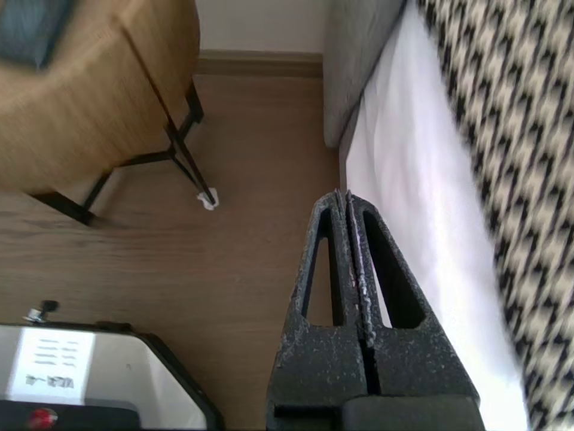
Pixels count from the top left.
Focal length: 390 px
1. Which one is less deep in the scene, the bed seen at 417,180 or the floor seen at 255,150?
bed
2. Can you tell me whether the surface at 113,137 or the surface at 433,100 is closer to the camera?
surface at 433,100
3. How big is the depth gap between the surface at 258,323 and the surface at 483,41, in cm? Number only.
56.9
